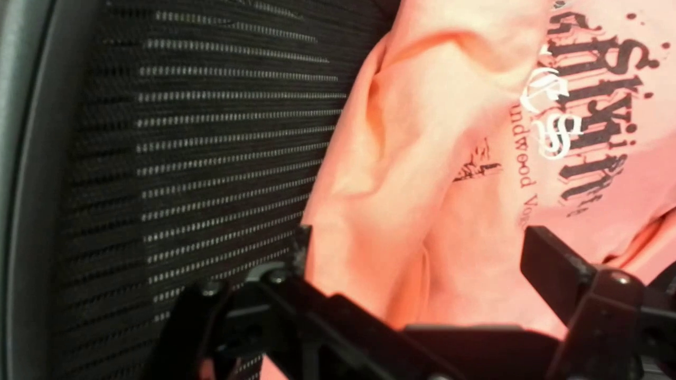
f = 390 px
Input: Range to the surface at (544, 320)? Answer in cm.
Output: 24.8 centimetres
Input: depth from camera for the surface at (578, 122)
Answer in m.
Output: 0.205 metres
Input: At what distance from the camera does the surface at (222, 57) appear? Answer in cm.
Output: 16.5 centimetres
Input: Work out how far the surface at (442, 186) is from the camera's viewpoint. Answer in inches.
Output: 7.1 inches
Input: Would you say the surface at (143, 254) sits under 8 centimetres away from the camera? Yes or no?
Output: no
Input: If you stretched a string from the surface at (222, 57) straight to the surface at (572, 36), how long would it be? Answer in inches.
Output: 7.1 inches
